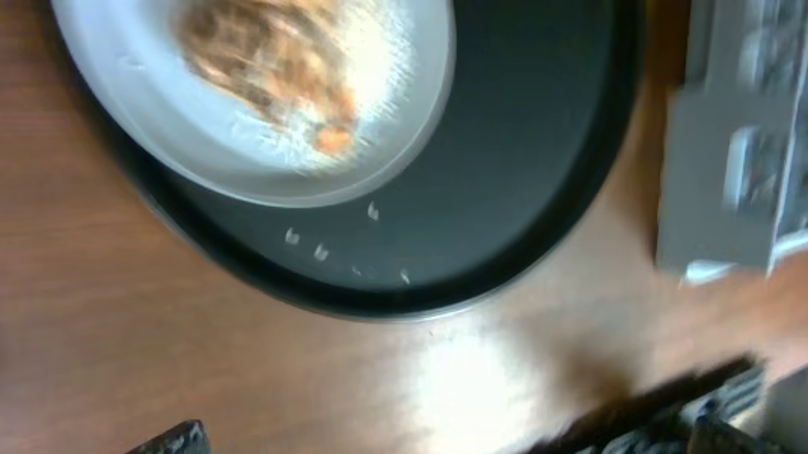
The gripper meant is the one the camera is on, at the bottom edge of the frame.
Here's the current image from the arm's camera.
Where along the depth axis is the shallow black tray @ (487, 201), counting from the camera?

About 36.1 cm.

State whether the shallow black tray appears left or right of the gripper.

Right.

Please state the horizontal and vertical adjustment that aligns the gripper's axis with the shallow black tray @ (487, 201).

Right by 2.5 cm / down by 4.0 cm.

